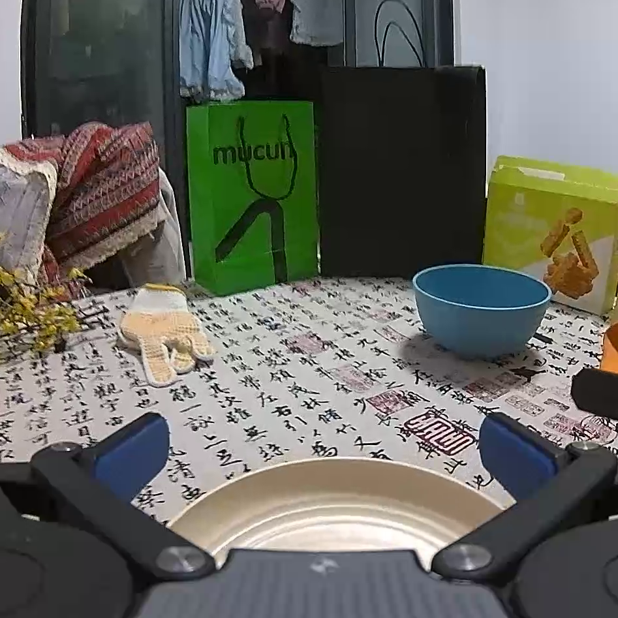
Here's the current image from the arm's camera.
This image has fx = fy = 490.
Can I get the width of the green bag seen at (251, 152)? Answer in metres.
0.192
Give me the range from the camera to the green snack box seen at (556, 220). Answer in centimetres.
63.3
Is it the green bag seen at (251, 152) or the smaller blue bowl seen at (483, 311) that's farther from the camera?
green bag
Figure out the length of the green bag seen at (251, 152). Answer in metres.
0.277
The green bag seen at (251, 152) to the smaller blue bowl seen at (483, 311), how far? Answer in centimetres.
40.3
